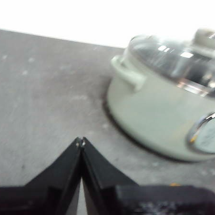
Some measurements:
How far do the fingertips need to slide left or right to match up with the pot at pixel column 163, row 115? 12.3 cm right
How much approach distance remains between the fingertips and the pot at pixel column 163, row 115? 17.8 cm
